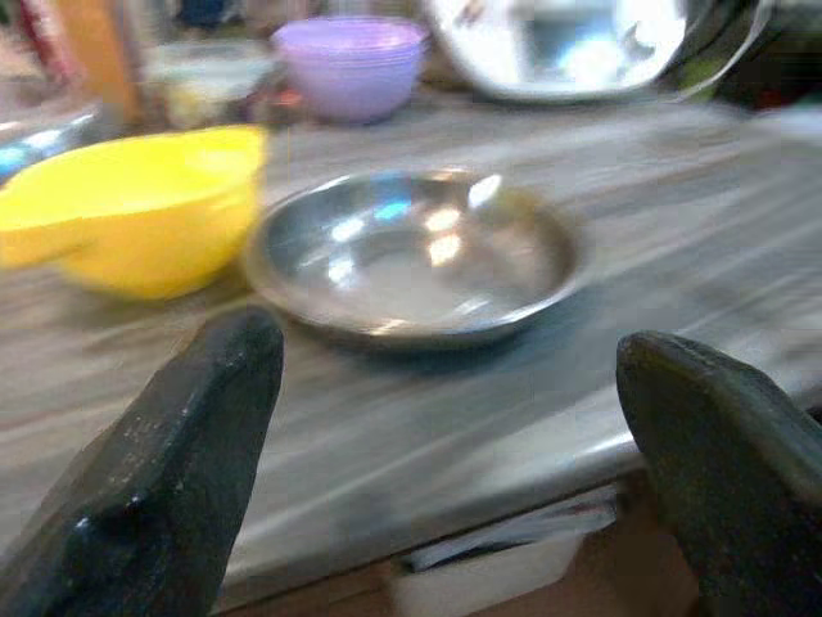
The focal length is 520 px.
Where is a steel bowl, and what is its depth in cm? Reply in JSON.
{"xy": [411, 259], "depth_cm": 27.8}
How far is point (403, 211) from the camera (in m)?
0.29
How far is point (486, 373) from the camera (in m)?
0.21
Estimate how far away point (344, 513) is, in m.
0.16
